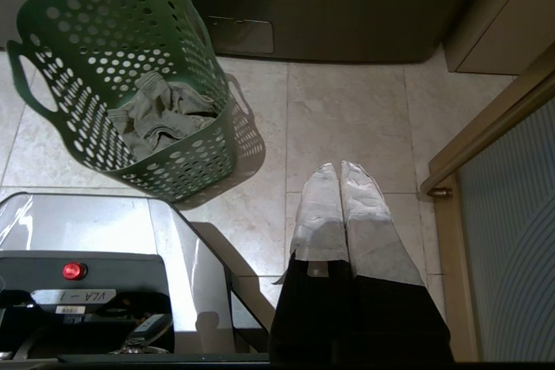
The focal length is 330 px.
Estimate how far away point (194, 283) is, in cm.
49.8
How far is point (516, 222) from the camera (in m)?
0.530
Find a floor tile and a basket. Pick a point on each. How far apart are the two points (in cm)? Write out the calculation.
Floor tile: pixel (349, 126), depth ≈ 86.9 cm
Basket: pixel (97, 41), depth ≈ 68.7 cm
Offset in the image plane ≈ 56.8 cm
Depth offset = 86.9 - 68.7 = 18.2 cm
Distance = √(offset in the image plane² + depth offset²) = √(56.8² + 18.2²) = 59.6 cm
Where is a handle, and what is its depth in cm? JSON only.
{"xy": [13, 48], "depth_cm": 49.7}
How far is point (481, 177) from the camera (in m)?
0.634
